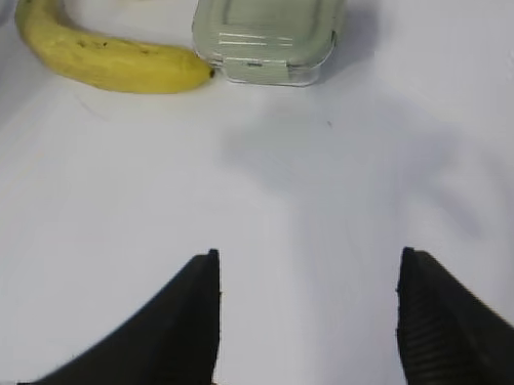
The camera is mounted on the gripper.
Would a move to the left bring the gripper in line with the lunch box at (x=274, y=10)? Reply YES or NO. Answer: YES
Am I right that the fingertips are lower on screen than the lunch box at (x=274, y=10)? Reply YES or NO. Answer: YES
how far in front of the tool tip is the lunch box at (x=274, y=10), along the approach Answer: 0.270 meters
